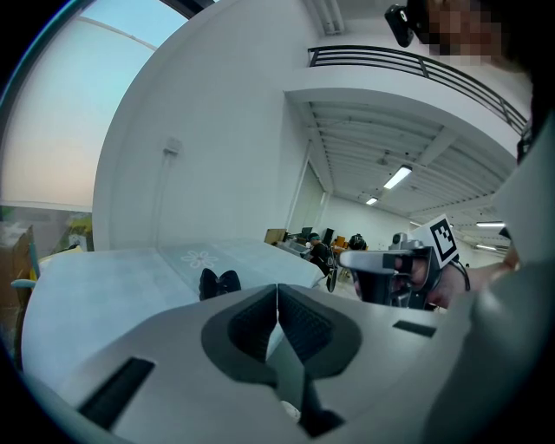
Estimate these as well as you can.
What's the camera depth reading for the case located at (218, 283)?
A. 77.8 cm
B. 38.3 cm
B.
So how far is the case located at (218, 283) from the spot at pixel (368, 312)?
A. 43.8 cm
B. 24.5 cm
C. 13.7 cm
A.
Estimate how far from the lens the spot at pixel (277, 127) is.
A. 256.6 cm
B. 129.1 cm
B.
Give the range difference of the spot at pixel (257, 172) relative to the spot at pixel (195, 205).
A. 45.8 cm
B. 24.3 cm
A.
How far into the scene is the spot at pixel (368, 312), counting from the camera?
A. 5.0 cm
B. 3.5 cm
A.
Of the spot at pixel (368, 236) and the spot at pixel (158, 196), which lies nearer to the camera?
A. the spot at pixel (158, 196)
B. the spot at pixel (368, 236)
A.
